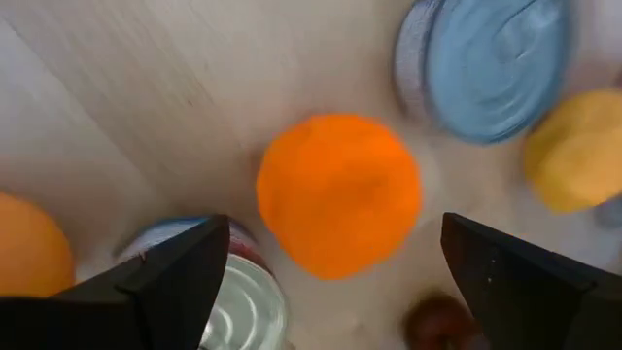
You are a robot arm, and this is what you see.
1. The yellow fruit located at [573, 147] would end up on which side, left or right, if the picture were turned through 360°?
right
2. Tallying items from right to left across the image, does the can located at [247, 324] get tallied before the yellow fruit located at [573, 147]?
no
